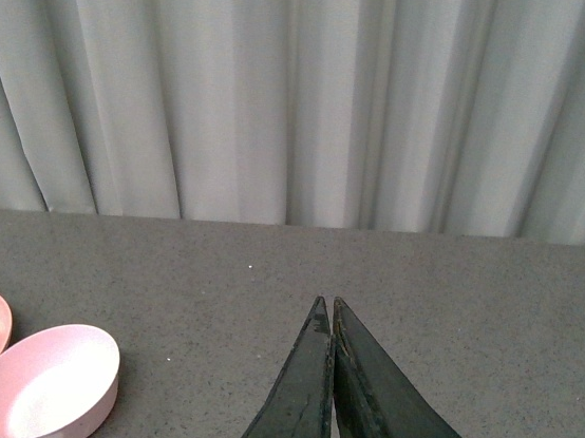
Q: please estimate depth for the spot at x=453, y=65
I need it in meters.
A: The camera is 0.554 m from the spot at x=453, y=65.
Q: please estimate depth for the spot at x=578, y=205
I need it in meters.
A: The camera is 0.651 m from the spot at x=578, y=205.
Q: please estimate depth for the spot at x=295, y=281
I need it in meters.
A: The camera is 0.574 m from the spot at x=295, y=281.
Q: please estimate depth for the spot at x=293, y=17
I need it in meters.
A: The camera is 0.548 m from the spot at x=293, y=17.
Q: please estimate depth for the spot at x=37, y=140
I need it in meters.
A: The camera is 0.607 m from the spot at x=37, y=140.
